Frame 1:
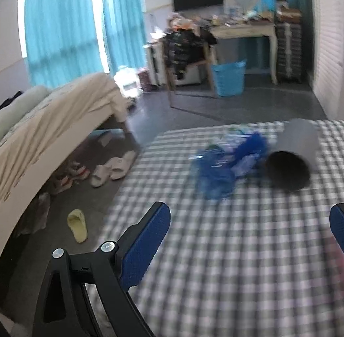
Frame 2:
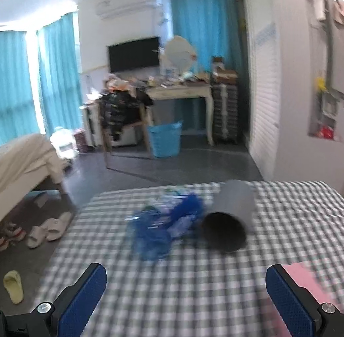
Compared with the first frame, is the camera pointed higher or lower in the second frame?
higher
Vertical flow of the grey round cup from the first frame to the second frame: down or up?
down
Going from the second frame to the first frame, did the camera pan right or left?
left
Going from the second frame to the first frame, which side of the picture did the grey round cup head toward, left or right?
right
